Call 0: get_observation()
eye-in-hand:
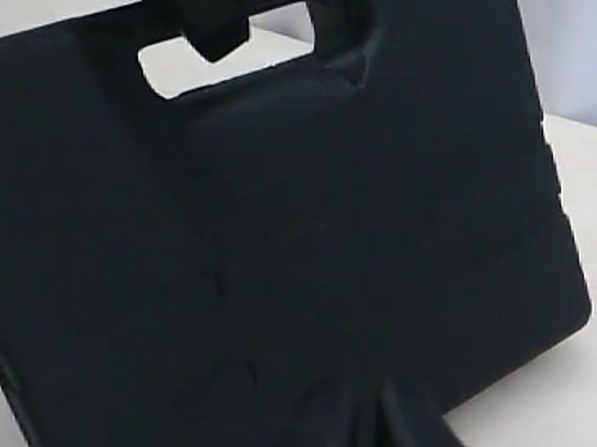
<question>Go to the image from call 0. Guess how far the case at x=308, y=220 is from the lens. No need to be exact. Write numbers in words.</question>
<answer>Thirty-one centimetres.</answer>
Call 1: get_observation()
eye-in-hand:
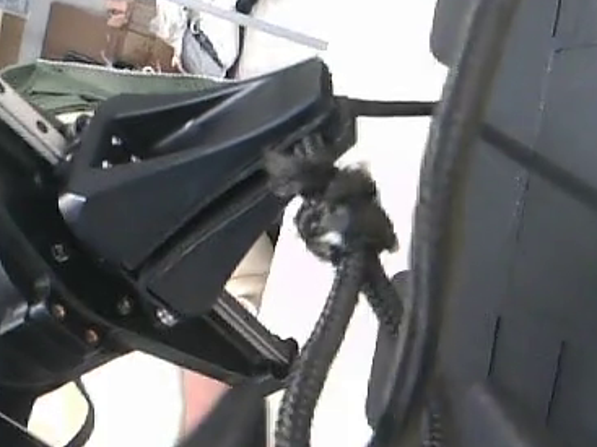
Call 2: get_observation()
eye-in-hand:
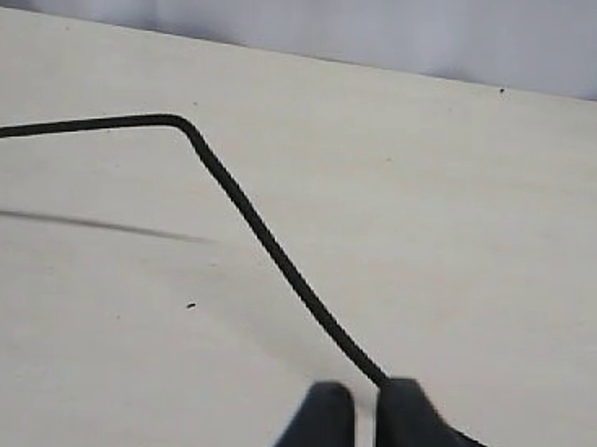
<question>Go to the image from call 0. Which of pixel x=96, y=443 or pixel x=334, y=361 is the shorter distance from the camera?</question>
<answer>Pixel x=96, y=443.</answer>
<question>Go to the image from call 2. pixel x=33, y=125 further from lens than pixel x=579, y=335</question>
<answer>Yes.</answer>
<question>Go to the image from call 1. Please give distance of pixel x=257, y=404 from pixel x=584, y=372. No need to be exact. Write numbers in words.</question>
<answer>Eighteen centimetres.</answer>
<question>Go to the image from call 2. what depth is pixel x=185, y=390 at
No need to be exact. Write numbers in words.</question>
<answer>Thirty-six centimetres.</answer>
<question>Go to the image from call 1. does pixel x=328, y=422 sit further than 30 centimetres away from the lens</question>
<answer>Yes.</answer>
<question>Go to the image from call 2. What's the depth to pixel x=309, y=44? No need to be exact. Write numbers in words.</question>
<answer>Seventy-two centimetres.</answer>
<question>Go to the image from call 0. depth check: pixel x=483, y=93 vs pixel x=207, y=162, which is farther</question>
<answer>Pixel x=483, y=93.</answer>
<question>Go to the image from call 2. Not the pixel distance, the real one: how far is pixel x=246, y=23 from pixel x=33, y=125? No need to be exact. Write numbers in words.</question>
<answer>Twenty-five centimetres.</answer>
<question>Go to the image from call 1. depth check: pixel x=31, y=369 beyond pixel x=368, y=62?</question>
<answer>No.</answer>
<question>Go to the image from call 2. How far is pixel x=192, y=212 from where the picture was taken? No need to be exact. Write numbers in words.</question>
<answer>Forty-nine centimetres.</answer>
